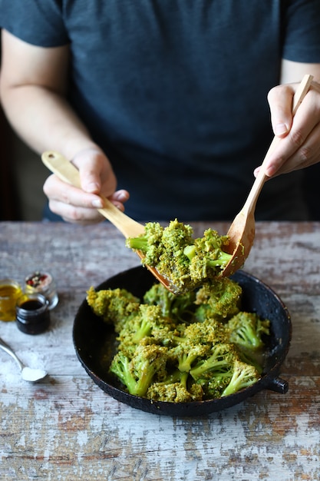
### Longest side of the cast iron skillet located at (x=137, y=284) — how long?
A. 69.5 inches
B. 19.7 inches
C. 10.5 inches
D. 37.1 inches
C

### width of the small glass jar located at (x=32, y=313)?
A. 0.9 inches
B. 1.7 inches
B

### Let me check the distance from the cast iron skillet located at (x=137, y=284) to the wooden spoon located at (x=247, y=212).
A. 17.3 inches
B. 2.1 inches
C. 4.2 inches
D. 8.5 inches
D

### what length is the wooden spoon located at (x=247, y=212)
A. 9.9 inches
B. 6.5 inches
A

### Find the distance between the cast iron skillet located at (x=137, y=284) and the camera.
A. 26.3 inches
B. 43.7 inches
B

